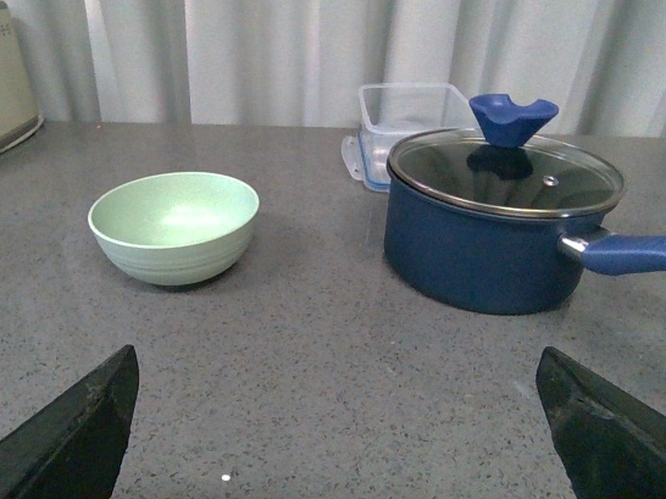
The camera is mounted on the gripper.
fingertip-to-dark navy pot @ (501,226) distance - 25.7 cm
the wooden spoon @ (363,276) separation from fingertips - no wooden spoon visible
